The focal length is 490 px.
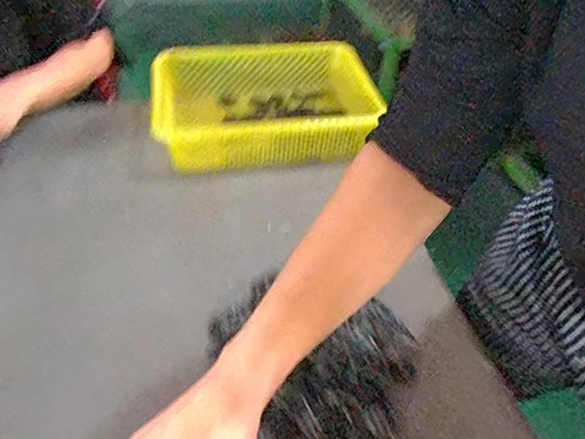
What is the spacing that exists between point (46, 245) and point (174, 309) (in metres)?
0.219

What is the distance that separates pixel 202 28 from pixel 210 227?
2.122 metres

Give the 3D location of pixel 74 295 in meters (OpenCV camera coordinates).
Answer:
(-0.285, 0.099, 0.634)

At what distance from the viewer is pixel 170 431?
27.4 cm

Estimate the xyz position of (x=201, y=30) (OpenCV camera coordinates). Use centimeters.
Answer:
(-47.8, -98.9, 254.1)

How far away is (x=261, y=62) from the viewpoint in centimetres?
90.3

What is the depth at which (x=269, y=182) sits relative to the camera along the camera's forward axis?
2.421ft

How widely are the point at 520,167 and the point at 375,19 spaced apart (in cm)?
164.6

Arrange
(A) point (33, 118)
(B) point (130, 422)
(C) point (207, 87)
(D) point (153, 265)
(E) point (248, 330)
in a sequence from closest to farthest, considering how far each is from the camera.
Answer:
1. (E) point (248, 330)
2. (B) point (130, 422)
3. (D) point (153, 265)
4. (A) point (33, 118)
5. (C) point (207, 87)

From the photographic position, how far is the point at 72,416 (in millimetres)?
527

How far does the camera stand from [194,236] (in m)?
0.704

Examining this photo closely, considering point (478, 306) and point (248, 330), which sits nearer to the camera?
point (248, 330)

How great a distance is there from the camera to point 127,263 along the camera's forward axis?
67.4cm

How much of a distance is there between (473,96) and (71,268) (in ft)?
1.957

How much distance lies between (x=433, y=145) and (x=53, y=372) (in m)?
0.565

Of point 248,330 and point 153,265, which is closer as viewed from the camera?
point 248,330

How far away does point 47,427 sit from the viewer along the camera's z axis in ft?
1.663

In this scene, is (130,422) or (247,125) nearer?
(130,422)

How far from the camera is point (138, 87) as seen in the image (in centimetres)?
99.6

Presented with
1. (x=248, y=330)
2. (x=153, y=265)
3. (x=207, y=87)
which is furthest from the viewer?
(x=207, y=87)

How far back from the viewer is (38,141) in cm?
80.1

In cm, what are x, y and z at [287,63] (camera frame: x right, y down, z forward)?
(-0.9, -29.2, 91.1)

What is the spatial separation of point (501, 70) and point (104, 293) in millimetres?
607
